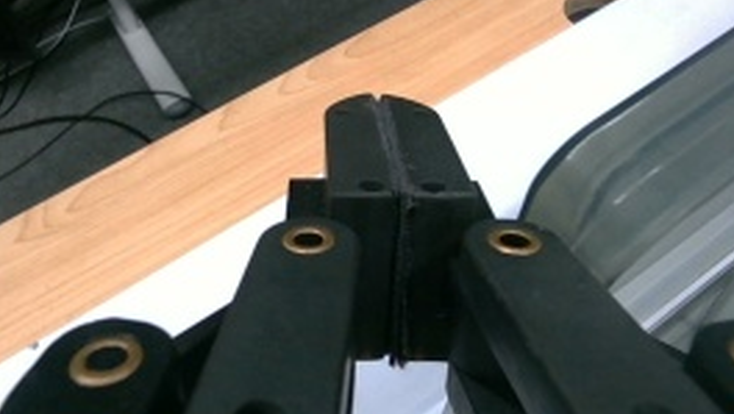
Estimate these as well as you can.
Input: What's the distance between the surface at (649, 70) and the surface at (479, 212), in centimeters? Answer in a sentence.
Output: A straight line from the surface at (649, 70) to the surface at (479, 212) would be 25.5 cm long.
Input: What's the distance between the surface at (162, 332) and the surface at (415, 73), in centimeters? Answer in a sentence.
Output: A straight line from the surface at (162, 332) to the surface at (415, 73) would be 30.1 cm long.
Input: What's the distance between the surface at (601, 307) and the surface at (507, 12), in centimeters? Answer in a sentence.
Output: A straight line from the surface at (601, 307) to the surface at (507, 12) would be 33.6 cm long.
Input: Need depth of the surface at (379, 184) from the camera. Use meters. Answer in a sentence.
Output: The distance between the lens and the surface at (379, 184) is 0.088 m.
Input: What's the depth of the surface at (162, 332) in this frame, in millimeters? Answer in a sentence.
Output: Looking through the camera, the surface at (162, 332) is about 65 mm away.
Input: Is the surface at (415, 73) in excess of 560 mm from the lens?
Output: no
